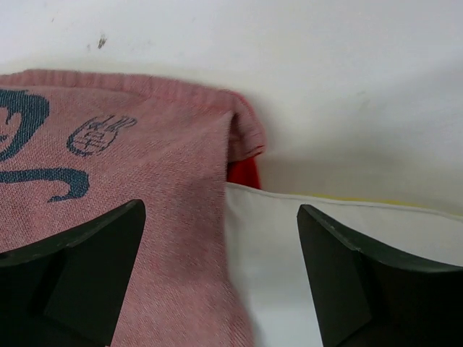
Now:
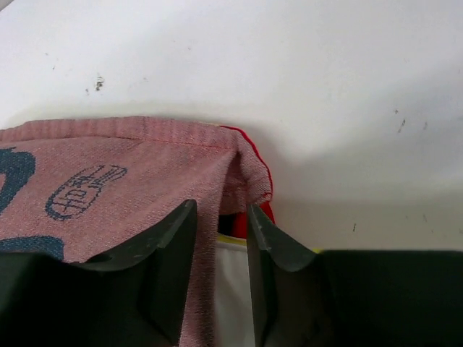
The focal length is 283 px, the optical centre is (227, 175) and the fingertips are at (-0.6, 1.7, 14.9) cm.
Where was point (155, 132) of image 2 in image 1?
[161, 91]
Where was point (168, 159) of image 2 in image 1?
[173, 114]
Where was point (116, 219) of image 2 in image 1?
[136, 157]
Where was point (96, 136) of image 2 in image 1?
[104, 89]
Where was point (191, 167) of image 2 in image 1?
[195, 122]
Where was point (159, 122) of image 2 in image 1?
[165, 82]
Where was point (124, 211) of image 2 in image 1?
[142, 151]
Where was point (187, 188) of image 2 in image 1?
[195, 138]
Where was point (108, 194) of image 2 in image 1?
[125, 137]
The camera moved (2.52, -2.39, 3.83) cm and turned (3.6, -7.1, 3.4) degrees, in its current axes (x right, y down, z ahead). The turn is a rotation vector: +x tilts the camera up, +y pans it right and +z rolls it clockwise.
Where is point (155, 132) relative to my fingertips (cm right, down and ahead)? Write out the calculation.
Match in image 1: (161, 91)
Lens distortion: small
Without the rotation = (161, 91) rotated by (-3.6, 7.1, -3.4) degrees = (194, 114)
Disparity in x = 194 − 155 = 39 px
Pixels from centre = 194 − 227 = -33 px
Depth = (focal length × move right − pixels from centre × move ahead) / disparity = (283 × 2.52 − (-33) × 3.83) / 39 = (713.16 − (-126.39)) / 39 = 839.55 / 39 = 21.5 cm
Right of the camera = (x − centre x) × depth / focal length = (155 − 227) × 21.5 / 283 = -5.5 cm
Down from the camera = (y − centre y) × depth / focal length = (132 − 175) × 21.5 / 283 = -3.3 cm
Offset = (right, down, depth) − fingertips = (-5.5, -3.3, 21.5) − (-0.6, 1.7, 14.9) = (-4.9, -5.0, 6.6) cm
Between the fingers? no
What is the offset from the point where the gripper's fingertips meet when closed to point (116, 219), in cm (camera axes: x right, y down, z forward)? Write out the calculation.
Match in image 1: (136, 157)
Lens distortion: small
Without the rotation = (136, 157) rotated by (-3.6, 7.1, -3.4) degrees = (173, 179)
Disparity in x = 173 − 116 = 57 px
Pixels from centre = 173 − 227 = -54 px
Depth = (focal length × move right − pixels from centre × move ahead) / disparity = (283 × 2.52 − (-54) × 3.83) / 57 = (713.16 − (-206.82)) / 57 = 919.98 / 57 = 16.1 cm
Right of the camera = (x − centre x) × depth / focal length = (116 − 227) × 16.1 / 283 = -6.3 cm
Down from the camera = (y − centre y) × depth / focal length = (219 − 175) × 16.1 / 283 = 2.5 cm
Offset = (right, down, depth) − fingertips = (-6.3, 2.5, 16.1) − (-0.6, 1.7, 14.9) = (-5.7, 0.8, 1.2) cm
Between the fingers? no
